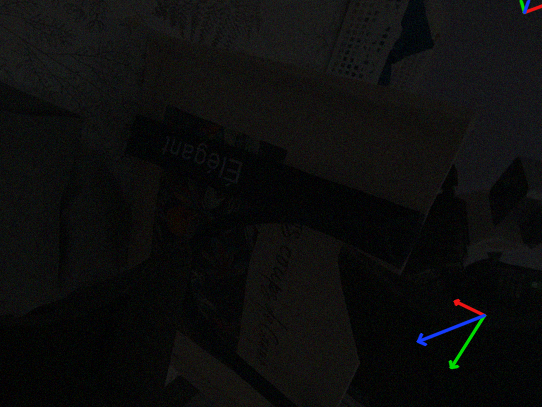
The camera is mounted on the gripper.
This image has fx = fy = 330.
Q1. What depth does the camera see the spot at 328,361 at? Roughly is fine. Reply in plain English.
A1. Roughly 0.25 meters.

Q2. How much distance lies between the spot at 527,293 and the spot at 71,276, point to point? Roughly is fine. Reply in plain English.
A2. I get 0.36 meters.

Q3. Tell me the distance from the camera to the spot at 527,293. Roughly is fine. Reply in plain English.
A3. About 0.25 meters from the camera.

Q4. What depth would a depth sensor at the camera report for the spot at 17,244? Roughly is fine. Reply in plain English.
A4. It's roughly 0.22 meters from the lens.

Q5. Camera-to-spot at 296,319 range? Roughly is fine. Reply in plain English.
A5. Depth: 0.26 meters.

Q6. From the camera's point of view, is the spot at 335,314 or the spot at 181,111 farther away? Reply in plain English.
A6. The spot at 181,111 sits farther back.

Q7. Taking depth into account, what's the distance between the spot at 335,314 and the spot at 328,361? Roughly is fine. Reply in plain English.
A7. Roughly 0.04 meters in a straight line.

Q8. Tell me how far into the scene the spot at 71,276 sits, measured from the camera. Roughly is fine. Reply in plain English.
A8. Approximately 0.27 meters.

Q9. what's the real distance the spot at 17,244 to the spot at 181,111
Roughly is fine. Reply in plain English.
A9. Best guess: 0.16 meters.

